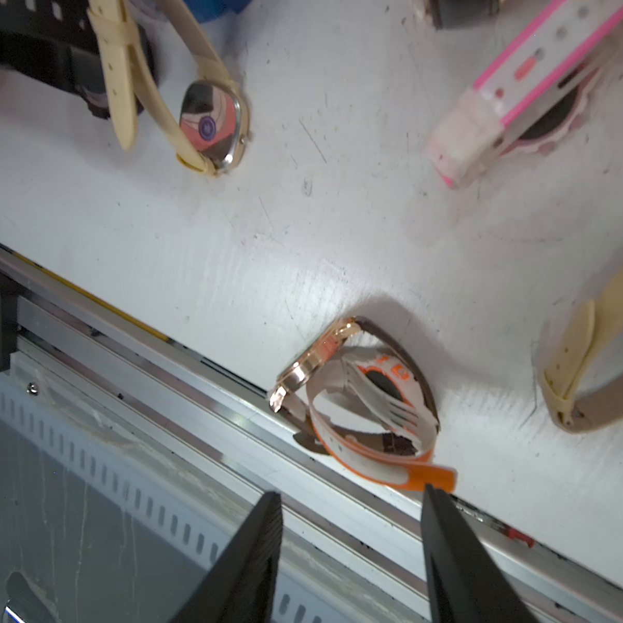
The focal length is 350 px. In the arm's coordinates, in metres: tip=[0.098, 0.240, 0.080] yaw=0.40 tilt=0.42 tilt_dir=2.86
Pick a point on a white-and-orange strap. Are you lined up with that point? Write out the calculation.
White-and-orange strap: pixel (361, 399)
Where the gripper would land: (401, 418)
Gap right in the picture ~ -0.018 m
Gap up in the picture ~ 0.004 m
Picture right, in the arm's axes = (cos(yaw), sin(yaw)) = (cos(0.40), sin(0.40)) = (0.921, 0.389)
Picture up, in the arm's axes = (-sin(yaw), cos(yaw)) = (-0.389, 0.921)
Move = gap right * picture right + gap up * picture up = -0.018 * (0.921, 0.389) + 0.004 * (-0.389, 0.921) = (-0.018, -0.003) m
New position = tip + move = (0.098, 0.240) + (-0.018, -0.003) = (0.080, 0.237) m
Distance to move = sqrt((-0.018)**2 + (-0.003)**2) = 0.018 m
Lined up (within 0.02 m)? 0.018 < 0.02, so yes
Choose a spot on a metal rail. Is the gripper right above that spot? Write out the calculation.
Metal rail: pixel (144, 350)
Where the gripper would land: (401, 418)
Gap right in the picture ~ -0.166 m
Gap up in the picture ~ 0.002 m
Picture right, in the arm's axes = (cos(yaw), sin(yaw)) = (cos(0.40), sin(0.40)) = (0.921, 0.389)
Picture up, in the arm's axes = (-sin(yaw), cos(yaw)) = (-0.389, 0.921)
Move = gap right * picture right + gap up * picture up = -0.166 * (0.921, 0.389) + 0.002 * (-0.389, 0.921) = (-0.154, -0.063) m
New position = tip + move = (0.098, 0.240) + (-0.154, -0.063) = (-0.056, 0.177) m
Distance to move = sqrt((-0.154)**2 + (-0.063)**2) = 0.166 m
Lined up (within 0.02 m)? 0.166 >= 0.02, so no
